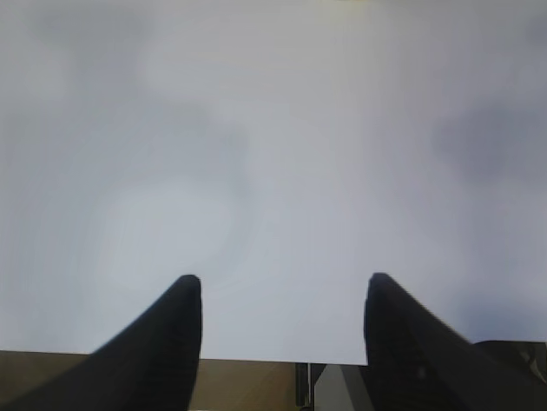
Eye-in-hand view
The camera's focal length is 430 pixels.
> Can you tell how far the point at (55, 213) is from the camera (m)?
0.377 m
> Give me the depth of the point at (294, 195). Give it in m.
0.368 m
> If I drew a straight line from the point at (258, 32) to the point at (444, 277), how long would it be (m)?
0.263 m
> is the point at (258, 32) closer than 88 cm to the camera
Yes
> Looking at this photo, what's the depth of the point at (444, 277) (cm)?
36.2 cm
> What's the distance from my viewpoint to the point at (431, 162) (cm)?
36.3 cm
